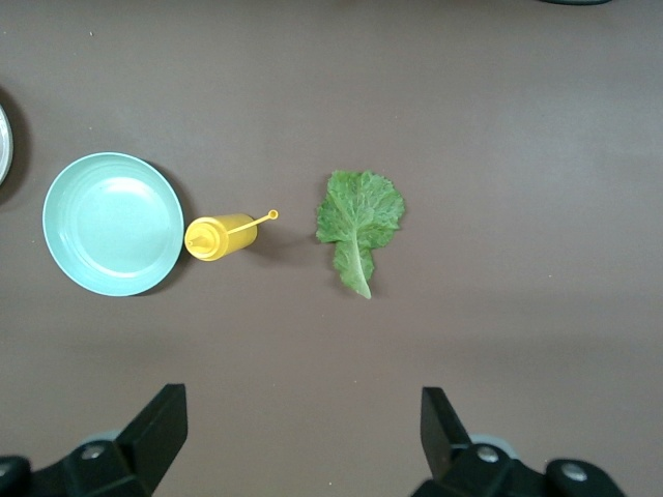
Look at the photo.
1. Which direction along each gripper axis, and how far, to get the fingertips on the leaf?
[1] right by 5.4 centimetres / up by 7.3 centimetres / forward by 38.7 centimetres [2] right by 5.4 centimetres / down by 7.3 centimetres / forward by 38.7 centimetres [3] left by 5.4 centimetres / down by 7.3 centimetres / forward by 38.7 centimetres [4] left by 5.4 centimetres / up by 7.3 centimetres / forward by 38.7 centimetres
1
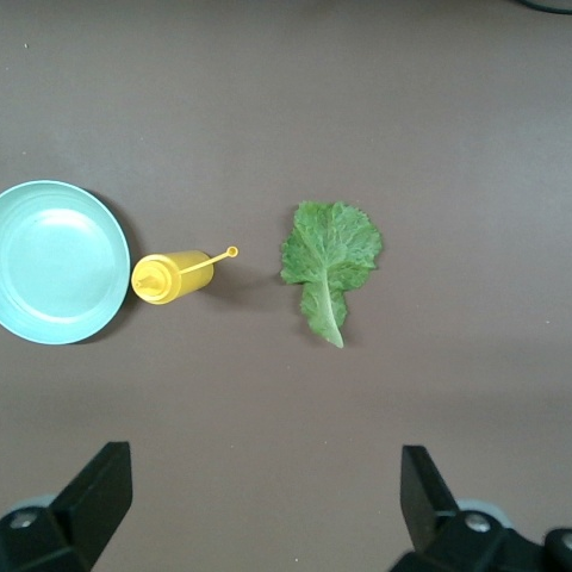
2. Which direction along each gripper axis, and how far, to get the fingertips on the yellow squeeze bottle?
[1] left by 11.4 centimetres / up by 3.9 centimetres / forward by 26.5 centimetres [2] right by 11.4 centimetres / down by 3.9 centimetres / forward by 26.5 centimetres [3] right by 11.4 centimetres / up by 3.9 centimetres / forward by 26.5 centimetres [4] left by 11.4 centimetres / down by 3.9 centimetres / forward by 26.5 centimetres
1
